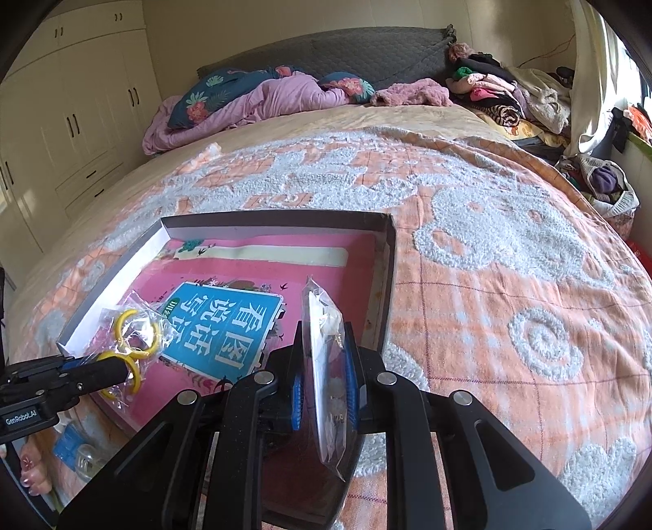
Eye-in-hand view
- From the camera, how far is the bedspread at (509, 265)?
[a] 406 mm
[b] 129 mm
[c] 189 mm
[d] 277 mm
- c
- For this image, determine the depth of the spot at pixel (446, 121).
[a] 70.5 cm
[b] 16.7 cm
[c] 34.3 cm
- a
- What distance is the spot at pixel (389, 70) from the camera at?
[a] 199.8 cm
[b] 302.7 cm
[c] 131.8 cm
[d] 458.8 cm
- c
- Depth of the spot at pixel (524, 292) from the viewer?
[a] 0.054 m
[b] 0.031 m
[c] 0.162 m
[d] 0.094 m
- c
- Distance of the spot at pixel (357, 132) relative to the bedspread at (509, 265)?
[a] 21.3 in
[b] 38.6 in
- a
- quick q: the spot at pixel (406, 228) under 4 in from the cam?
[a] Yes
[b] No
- b
